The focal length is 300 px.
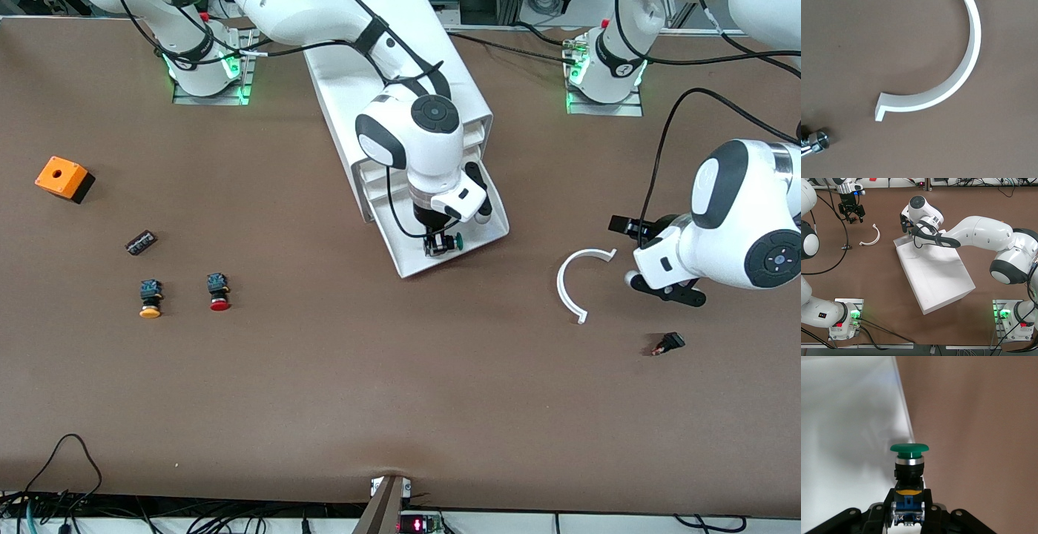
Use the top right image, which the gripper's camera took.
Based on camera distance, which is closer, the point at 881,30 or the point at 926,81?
the point at 881,30

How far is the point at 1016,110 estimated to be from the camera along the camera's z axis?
1.227 ft

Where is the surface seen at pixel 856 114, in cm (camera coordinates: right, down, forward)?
(-7.5, 3.1, 36.2)

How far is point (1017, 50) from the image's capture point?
1.111ft

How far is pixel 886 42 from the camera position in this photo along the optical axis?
326 millimetres

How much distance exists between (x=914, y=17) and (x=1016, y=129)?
0.20 m

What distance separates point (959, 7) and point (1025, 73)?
11.3cm

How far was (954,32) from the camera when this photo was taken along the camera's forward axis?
32.5 cm

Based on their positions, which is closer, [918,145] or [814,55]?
[814,55]

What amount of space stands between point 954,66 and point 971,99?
4.9 centimetres

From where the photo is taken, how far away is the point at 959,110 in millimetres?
369

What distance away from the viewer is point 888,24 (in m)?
0.32

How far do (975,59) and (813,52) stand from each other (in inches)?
6.69

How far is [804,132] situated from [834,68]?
0.315 ft

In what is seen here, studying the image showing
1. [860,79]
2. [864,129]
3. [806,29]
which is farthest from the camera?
[864,129]

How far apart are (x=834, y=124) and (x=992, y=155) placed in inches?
8.46

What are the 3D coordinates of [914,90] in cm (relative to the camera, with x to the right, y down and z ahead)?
(-0.6, 0.2, 35.3)

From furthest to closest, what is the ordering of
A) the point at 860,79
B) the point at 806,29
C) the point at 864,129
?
1. the point at 864,129
2. the point at 860,79
3. the point at 806,29

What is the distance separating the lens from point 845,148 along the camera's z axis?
1.258 feet

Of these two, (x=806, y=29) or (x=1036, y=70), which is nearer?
(x=806, y=29)

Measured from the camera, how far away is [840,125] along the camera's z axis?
0.37 m

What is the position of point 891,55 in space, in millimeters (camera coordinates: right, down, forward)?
(-30, -35, 333)

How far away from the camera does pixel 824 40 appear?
1.055 ft
